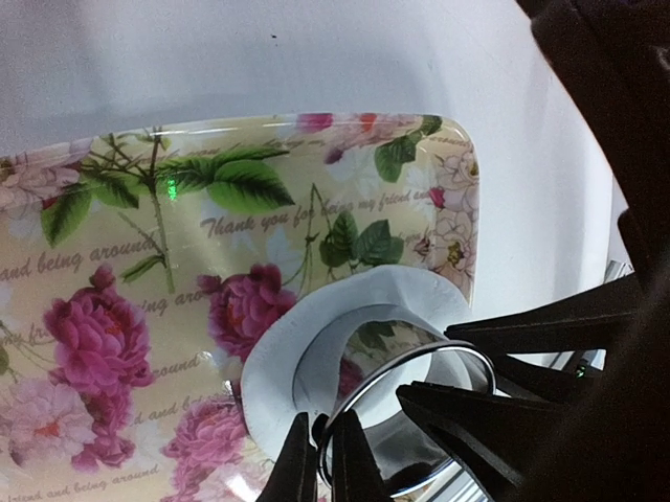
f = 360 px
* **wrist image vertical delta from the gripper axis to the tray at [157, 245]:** 0.049 m up
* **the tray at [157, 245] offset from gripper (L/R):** 0.046 m left
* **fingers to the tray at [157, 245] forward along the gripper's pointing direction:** 0.017 m
